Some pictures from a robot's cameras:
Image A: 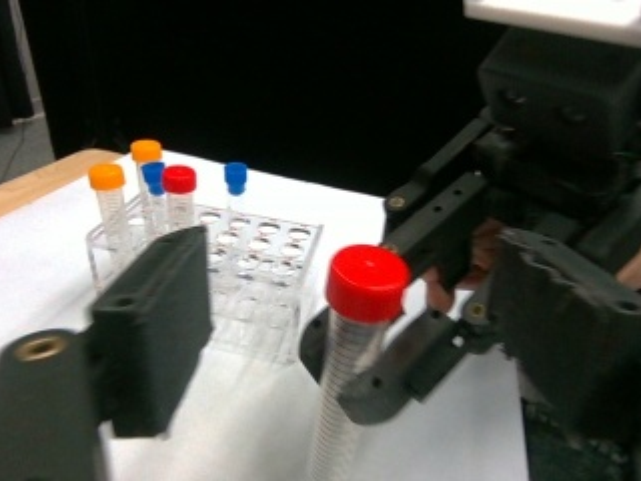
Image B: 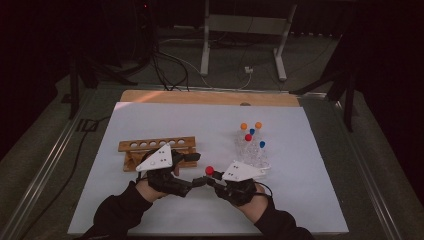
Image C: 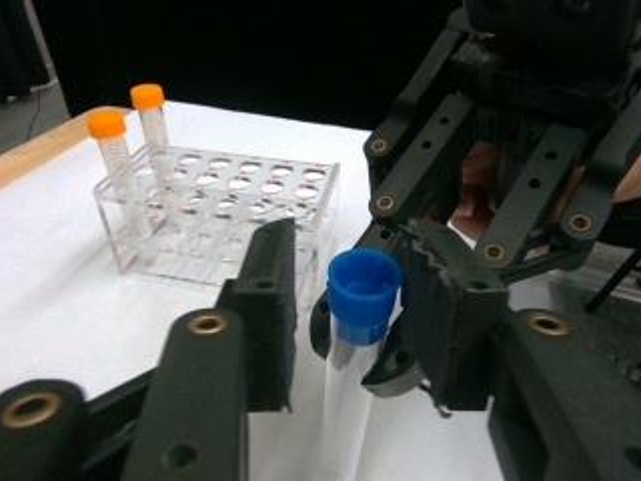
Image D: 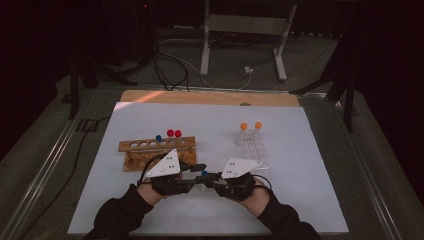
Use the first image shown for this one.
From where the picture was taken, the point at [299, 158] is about 1.075 m away.
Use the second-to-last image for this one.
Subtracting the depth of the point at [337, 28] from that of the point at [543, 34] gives -0.769 m.
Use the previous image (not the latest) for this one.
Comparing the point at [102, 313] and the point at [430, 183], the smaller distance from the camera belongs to the point at [430, 183].
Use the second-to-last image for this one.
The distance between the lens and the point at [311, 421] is 0.238 m.
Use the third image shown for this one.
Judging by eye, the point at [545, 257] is 0.117 m from the camera.
